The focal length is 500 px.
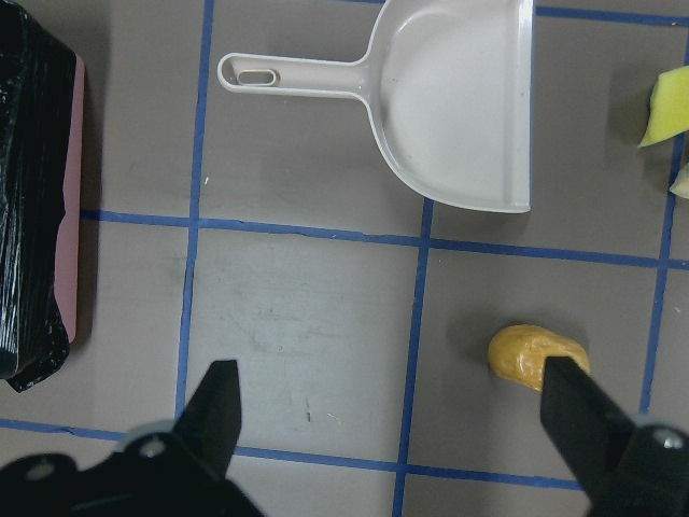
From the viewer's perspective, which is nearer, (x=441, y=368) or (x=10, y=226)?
(x=10, y=226)

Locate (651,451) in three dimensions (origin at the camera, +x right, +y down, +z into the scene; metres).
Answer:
(0.059, 0.038, 0.097)

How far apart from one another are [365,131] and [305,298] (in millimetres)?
190

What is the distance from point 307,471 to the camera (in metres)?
0.516

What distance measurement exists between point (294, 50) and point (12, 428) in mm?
511

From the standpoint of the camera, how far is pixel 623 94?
52.1 cm

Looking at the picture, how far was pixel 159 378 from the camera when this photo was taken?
531 mm

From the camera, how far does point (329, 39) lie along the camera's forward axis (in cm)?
54.3

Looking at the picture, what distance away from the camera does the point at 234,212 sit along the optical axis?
1.759ft

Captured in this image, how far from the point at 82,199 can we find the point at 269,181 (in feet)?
0.684

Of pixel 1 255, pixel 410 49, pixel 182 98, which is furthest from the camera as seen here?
pixel 182 98

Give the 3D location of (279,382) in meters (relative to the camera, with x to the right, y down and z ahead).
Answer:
(-0.073, 0.132, 0.523)

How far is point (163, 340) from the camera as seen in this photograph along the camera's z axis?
1.746ft

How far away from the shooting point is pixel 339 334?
1.716 ft

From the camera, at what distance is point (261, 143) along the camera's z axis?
53.9 centimetres

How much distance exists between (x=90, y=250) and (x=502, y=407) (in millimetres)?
467

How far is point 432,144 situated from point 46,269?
395mm

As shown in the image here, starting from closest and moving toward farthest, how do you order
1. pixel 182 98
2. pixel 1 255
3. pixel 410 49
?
pixel 1 255, pixel 410 49, pixel 182 98

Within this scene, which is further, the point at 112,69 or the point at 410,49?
the point at 112,69

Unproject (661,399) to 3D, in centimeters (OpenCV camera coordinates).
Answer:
(31.7, 14.4, 50.3)

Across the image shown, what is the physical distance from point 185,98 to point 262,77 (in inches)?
4.37

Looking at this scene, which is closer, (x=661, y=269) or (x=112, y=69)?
(x=661, y=269)

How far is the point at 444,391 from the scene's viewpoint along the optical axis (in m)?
0.515
